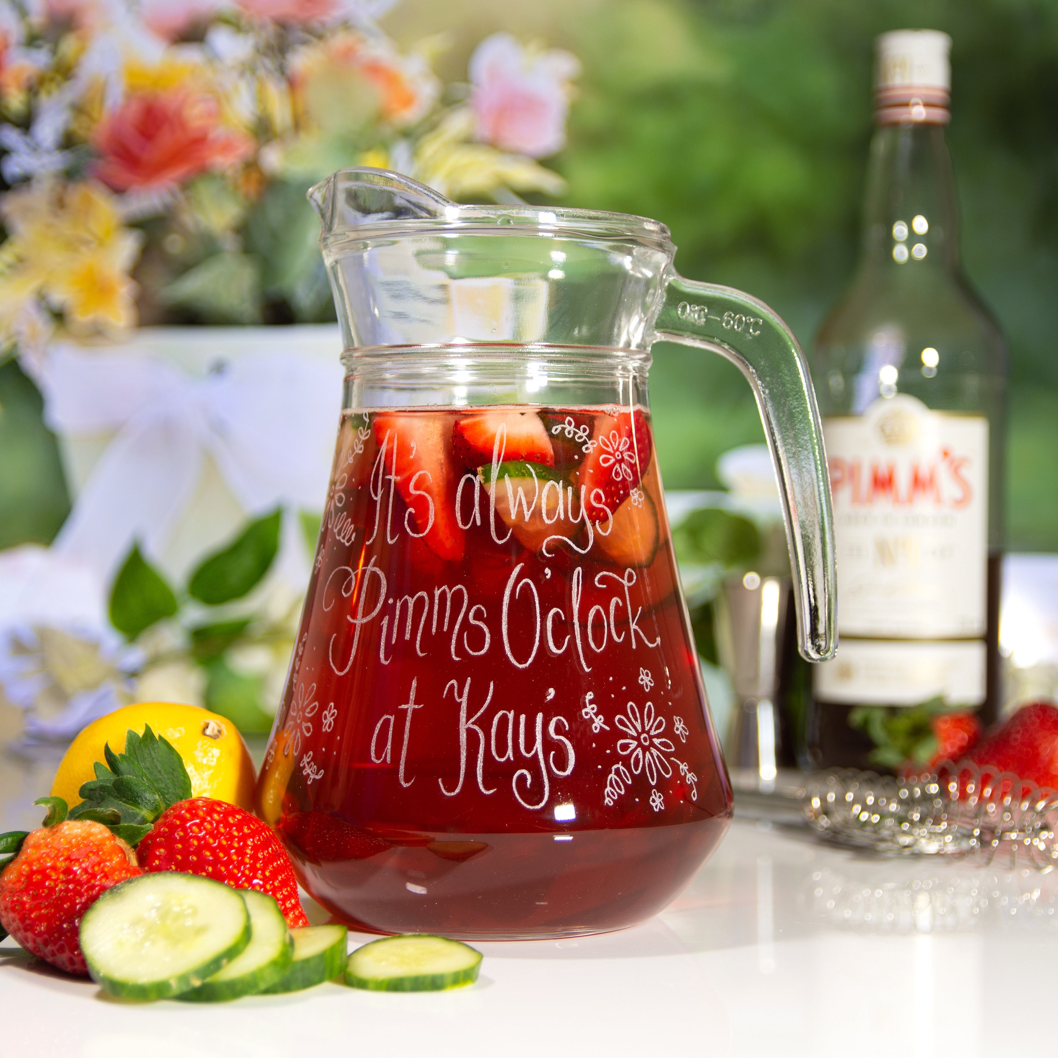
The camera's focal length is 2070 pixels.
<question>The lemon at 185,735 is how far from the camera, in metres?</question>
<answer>I'd say 0.654m.</answer>
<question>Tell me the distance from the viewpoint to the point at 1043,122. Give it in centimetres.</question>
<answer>It's 100.7cm away.</answer>
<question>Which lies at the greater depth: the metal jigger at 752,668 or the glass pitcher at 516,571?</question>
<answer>The metal jigger, it's more distant.</answer>
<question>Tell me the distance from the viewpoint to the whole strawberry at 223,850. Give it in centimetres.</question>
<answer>Approximately 57.6cm.</answer>
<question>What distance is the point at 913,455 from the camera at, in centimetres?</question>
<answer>Somewhere near 83.7cm.</answer>
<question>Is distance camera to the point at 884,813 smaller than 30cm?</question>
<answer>No.</answer>
